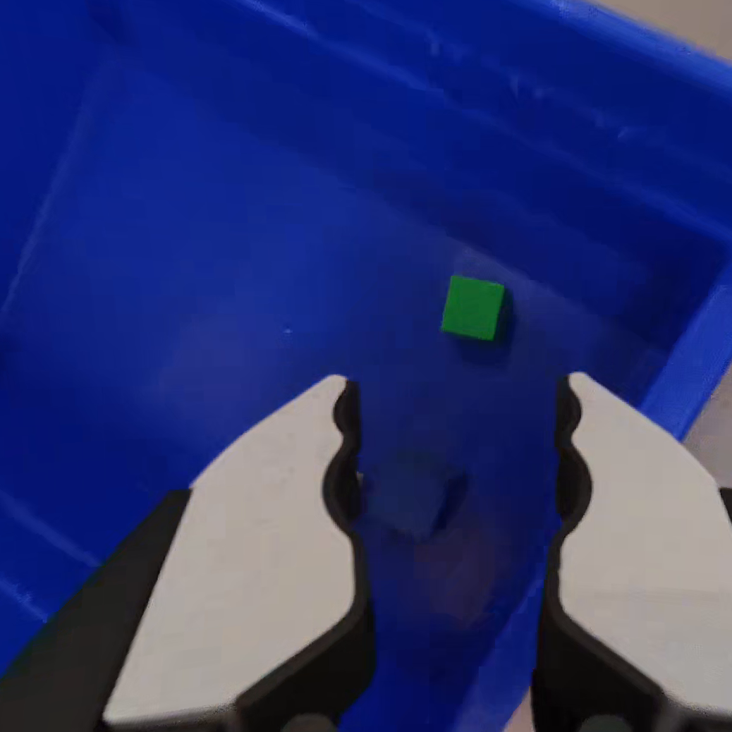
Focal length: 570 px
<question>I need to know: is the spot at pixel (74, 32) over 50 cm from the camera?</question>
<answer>No.</answer>
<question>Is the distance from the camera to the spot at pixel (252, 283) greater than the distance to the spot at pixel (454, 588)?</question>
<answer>Yes.</answer>
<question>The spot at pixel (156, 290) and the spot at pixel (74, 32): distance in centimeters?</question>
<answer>11 cm.</answer>
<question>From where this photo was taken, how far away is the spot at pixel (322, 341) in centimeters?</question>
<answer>24 cm.</answer>
